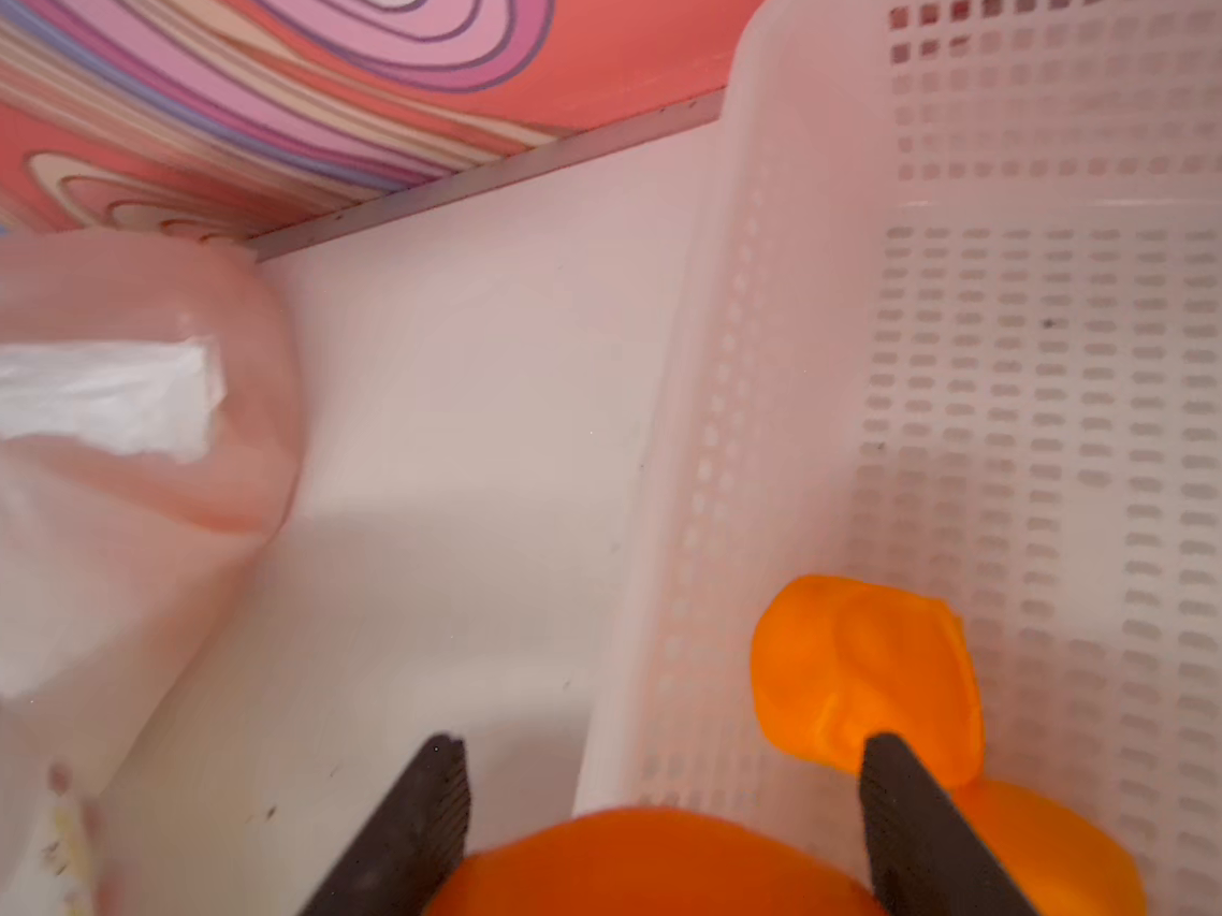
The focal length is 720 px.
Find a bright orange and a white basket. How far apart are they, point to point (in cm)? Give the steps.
Bright orange: at (859, 660), depth ~ 22.0 cm
White basket: at (1203, 365), depth ~ 27.0 cm
Difference across the image ~ 16.6 cm
Depth difference = 27.0 - 22.0 = 5.0 cm
Total distance = sqrt(difference across the image**2 + depth difference**2) = sqrt(16.6**2 + 5.0**2) = 17.3 cm
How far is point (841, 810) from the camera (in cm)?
26.6
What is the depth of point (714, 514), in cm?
24.6
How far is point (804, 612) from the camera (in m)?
0.234
